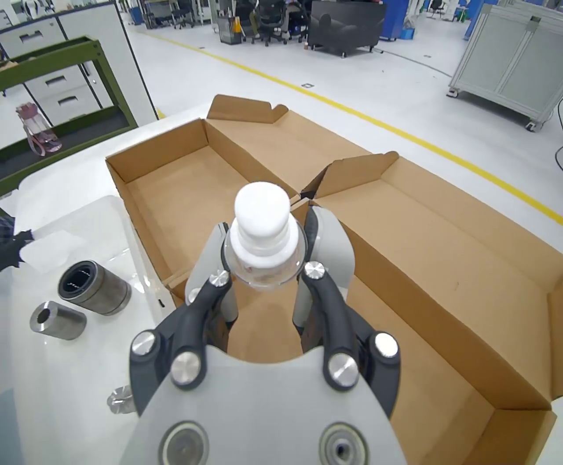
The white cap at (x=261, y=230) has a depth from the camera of 7.3 centimeters.
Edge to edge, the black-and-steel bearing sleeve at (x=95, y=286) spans 5.5 centimeters.
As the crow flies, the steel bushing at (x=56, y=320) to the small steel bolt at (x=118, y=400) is 13.1 centimeters.
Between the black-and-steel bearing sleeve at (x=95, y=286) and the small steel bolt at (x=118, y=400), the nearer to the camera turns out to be the small steel bolt.
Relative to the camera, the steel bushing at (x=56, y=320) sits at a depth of 23.7 centimeters.
